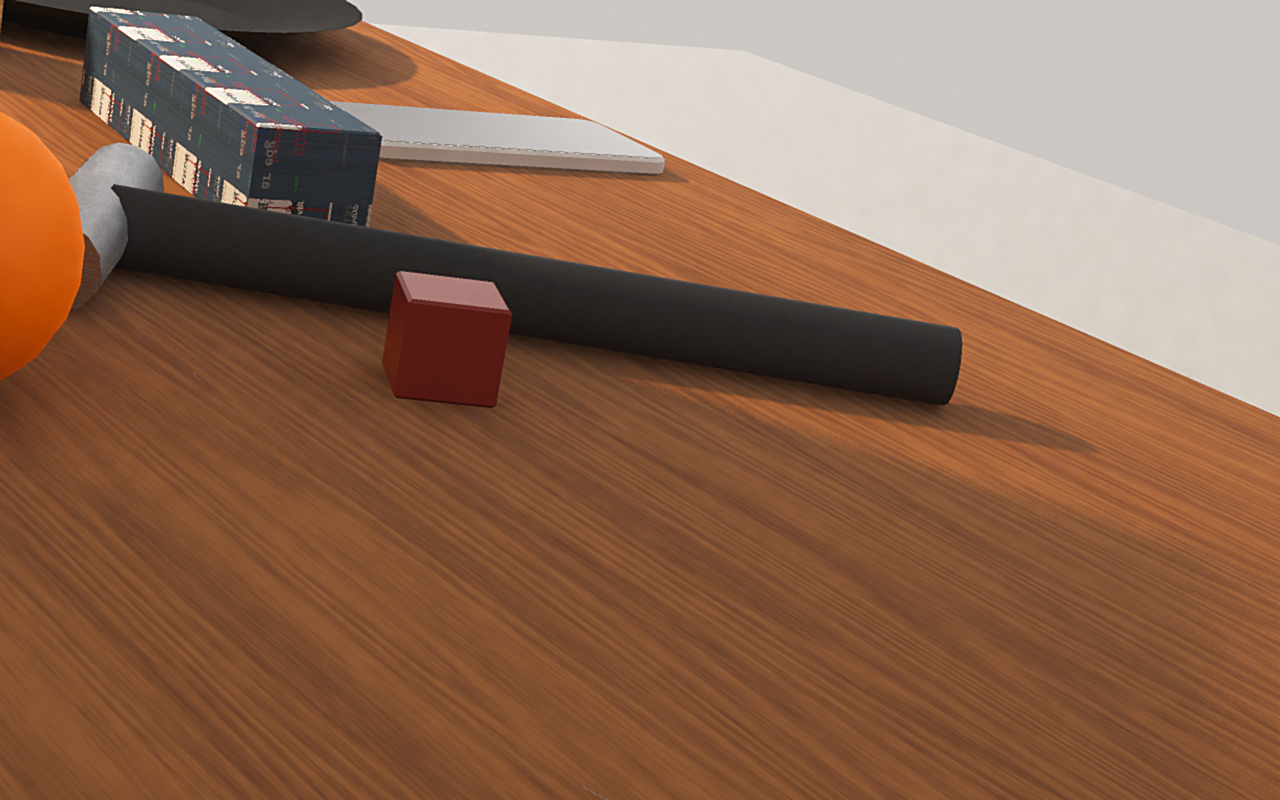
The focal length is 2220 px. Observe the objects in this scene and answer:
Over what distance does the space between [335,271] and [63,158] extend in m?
0.180

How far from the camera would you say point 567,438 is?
606 mm

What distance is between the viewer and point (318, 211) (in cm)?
75.1

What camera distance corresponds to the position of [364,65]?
109.2cm

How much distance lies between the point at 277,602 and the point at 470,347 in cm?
15.6

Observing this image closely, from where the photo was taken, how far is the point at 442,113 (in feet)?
3.179

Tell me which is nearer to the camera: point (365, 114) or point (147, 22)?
point (147, 22)

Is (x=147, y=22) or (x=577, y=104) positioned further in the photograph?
(x=577, y=104)

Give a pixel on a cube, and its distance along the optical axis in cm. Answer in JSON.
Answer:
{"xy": [446, 340], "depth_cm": 60.8}

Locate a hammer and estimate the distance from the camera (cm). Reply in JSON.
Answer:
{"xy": [524, 282], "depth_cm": 67.7}

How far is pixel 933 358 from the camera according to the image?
2.259 ft

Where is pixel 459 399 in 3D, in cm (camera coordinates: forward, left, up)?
(61.5, 5.0, 0.0)

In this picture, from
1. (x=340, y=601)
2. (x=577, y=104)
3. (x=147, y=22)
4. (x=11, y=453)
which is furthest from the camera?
(x=577, y=104)

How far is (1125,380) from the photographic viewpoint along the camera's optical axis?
0.780 metres

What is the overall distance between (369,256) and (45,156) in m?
0.150

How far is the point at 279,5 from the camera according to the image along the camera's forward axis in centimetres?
114.6

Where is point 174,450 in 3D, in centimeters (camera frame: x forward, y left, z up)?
(54.2, 11.3, -1.2)

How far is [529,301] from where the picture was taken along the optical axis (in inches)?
26.64

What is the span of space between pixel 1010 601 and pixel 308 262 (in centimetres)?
24.4
